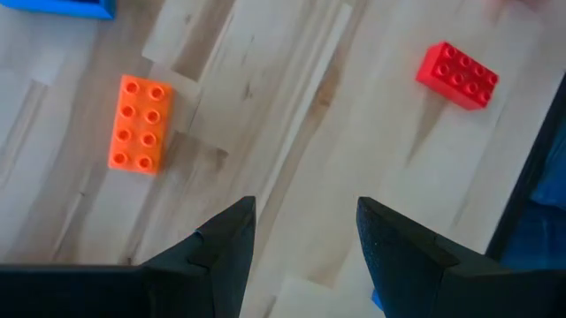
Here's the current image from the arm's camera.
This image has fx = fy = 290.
- longest side of the orange block: 6.5 centimetres.
- deeper of the tabletop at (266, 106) and the orange block: The tabletop.
